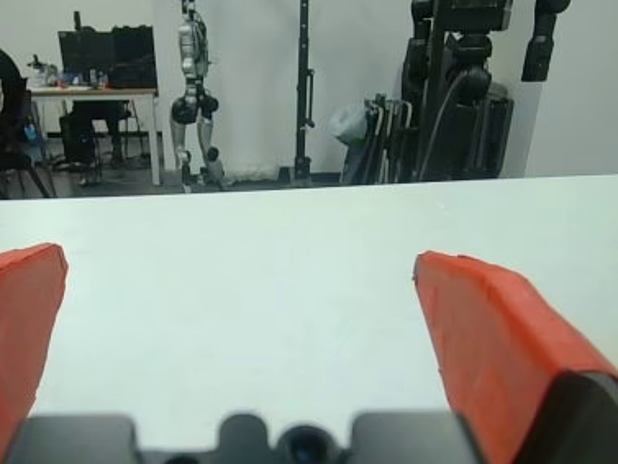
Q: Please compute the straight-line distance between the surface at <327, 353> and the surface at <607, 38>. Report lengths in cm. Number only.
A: 312
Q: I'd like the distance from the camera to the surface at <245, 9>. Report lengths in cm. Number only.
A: 374
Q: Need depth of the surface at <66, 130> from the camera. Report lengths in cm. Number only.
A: 392
